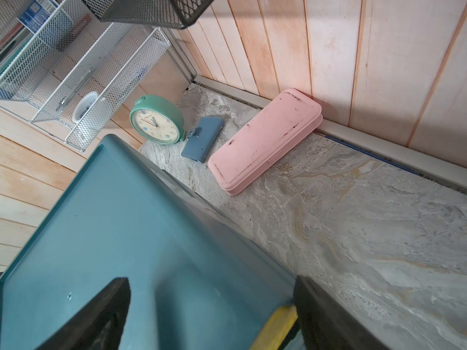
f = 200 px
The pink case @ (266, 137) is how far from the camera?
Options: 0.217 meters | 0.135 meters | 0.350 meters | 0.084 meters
0.350 meters

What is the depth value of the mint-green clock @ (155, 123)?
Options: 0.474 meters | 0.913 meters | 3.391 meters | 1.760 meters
0.474 meters

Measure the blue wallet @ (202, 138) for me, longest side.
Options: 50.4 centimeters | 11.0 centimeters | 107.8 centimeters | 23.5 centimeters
11.0 centimeters

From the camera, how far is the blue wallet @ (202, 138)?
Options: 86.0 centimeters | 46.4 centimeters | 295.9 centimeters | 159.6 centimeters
46.4 centimeters

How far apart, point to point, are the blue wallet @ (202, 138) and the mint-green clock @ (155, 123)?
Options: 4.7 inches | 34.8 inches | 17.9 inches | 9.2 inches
4.7 inches

